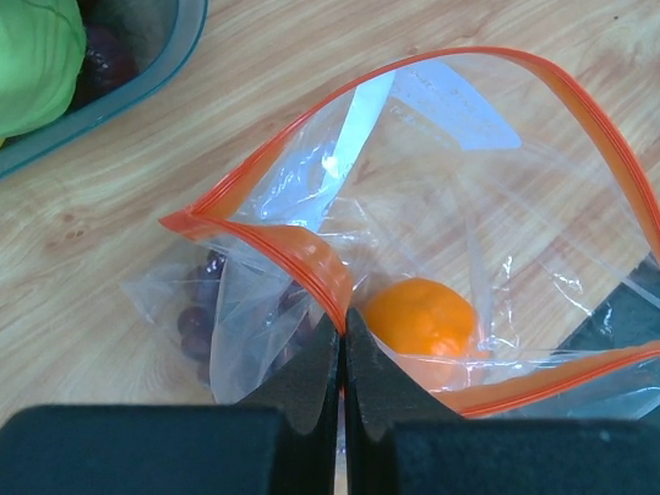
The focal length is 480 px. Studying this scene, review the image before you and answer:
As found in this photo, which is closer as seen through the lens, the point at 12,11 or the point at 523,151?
the point at 12,11

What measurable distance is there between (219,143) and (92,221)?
93 millimetres

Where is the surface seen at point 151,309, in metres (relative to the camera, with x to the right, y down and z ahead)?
(-0.110, 0.038, 0.296)

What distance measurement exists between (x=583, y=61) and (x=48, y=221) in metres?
0.45

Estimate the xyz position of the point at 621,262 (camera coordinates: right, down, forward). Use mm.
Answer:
(255, 13, 406)

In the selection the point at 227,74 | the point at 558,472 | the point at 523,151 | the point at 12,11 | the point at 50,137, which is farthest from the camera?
the point at 523,151

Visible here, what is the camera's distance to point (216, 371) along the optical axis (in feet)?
0.97

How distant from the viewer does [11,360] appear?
10.68 inches

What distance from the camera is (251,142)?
329 mm

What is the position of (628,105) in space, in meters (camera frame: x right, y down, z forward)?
(0.280, -0.133, 0.436)

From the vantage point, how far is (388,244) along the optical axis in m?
0.35

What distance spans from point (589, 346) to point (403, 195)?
20.2cm

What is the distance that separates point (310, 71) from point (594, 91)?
0.876 feet

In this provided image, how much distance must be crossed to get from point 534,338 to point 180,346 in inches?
10.42

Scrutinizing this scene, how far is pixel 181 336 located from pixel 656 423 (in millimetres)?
388

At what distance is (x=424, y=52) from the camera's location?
0.38m

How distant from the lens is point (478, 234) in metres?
0.37

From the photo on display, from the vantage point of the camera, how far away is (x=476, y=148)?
1.248 ft

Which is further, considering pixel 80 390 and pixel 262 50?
pixel 262 50

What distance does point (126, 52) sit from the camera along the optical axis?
0.27 m

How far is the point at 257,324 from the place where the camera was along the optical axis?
11.29 inches

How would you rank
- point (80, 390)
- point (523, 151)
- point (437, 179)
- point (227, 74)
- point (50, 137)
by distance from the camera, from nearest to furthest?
1. point (50, 137)
2. point (80, 390)
3. point (227, 74)
4. point (437, 179)
5. point (523, 151)

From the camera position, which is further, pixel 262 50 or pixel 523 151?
pixel 523 151
